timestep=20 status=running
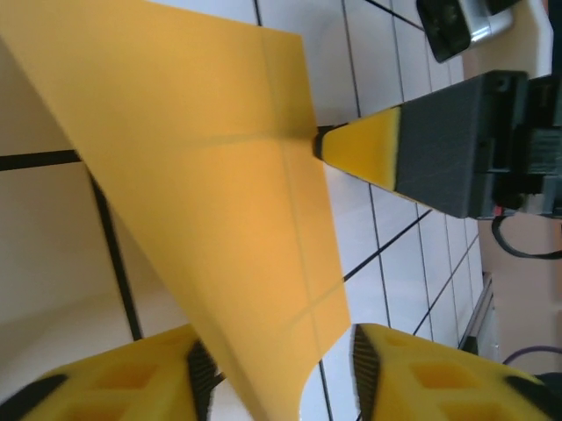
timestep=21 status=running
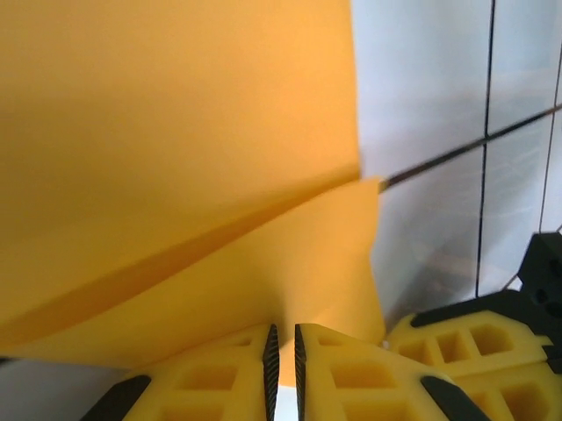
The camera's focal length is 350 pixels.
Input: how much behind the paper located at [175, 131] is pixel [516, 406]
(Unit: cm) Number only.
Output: 3.2
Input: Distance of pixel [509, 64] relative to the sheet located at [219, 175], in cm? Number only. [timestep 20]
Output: 15.5
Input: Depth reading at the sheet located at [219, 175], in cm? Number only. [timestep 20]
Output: 15.3
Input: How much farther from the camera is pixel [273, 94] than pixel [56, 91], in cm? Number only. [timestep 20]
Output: 7.8
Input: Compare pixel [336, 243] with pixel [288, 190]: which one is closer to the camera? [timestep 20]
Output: pixel [288, 190]
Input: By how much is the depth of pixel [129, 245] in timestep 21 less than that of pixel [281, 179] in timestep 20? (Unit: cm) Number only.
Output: 11.9
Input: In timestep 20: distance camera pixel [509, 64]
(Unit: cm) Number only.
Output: 17.3
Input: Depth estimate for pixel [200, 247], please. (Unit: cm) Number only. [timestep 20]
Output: 14.4
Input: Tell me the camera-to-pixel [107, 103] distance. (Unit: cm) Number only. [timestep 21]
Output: 6.1
